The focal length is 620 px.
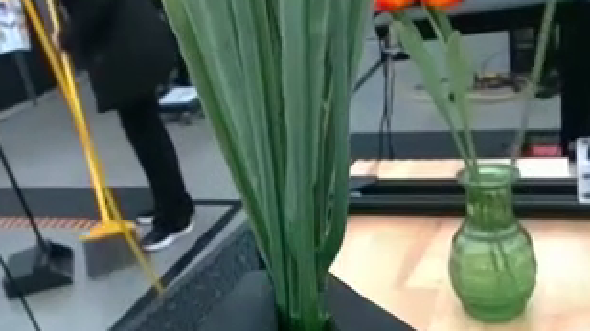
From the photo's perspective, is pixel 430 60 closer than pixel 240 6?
No

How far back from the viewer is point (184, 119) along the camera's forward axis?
473.5 centimetres

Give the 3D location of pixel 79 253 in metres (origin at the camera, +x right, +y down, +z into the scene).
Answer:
(-1.052, 0.428, 2.916)

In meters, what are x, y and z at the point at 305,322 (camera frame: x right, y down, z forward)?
(0.001, 0.023, 0.090)

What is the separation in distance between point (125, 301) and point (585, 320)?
6.989ft

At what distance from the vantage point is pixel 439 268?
2.167ft

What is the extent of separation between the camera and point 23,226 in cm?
329.3

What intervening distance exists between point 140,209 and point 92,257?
0.506m

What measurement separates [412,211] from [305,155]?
0.713 metres

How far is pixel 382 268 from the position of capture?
0.677 m

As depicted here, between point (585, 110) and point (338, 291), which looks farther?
point (585, 110)

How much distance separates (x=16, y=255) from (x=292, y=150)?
3.164m

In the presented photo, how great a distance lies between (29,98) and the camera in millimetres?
6232

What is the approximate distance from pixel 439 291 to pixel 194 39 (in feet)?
1.870

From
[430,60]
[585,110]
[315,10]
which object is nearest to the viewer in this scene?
[315,10]

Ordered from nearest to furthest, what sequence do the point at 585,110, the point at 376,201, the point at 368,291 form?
the point at 368,291 → the point at 376,201 → the point at 585,110

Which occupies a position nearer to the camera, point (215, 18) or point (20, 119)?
point (215, 18)

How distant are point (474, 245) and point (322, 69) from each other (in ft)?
1.600

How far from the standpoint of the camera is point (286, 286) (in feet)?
0.300

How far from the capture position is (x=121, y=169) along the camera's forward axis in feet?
12.907

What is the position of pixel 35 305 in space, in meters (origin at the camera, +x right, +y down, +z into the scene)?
(-1.104, 0.593, 2.508)

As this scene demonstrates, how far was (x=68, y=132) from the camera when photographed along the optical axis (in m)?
5.019

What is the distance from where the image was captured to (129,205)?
10.981 feet
